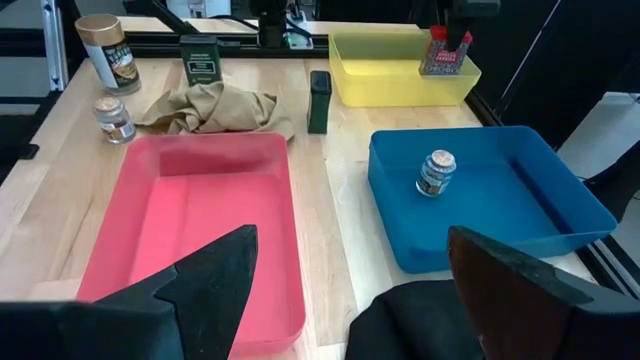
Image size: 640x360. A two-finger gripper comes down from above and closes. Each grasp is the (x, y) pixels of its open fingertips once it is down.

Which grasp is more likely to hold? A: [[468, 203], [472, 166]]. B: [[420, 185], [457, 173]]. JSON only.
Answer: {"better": "B", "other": "misses"}

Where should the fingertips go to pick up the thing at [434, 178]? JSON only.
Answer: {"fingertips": [[414, 165], [456, 185]]}

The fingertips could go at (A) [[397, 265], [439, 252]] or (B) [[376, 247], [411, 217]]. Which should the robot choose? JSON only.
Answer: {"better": "B", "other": "off_balance"}

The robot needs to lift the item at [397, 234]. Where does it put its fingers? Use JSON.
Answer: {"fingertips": [[372, 229], [404, 209]]}

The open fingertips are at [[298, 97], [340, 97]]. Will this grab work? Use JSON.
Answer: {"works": true}

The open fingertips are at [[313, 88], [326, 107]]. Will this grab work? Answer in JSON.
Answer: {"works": false, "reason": "too_narrow"}

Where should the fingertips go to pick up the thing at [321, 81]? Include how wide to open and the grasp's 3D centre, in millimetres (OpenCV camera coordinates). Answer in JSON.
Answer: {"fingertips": [[302, 96], [335, 98]], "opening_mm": 51, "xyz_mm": [-3, -130, 500]}

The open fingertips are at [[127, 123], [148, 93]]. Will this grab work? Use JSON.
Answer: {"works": false, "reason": "finger_hits_object"}

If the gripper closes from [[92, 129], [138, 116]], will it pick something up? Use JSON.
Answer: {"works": true}

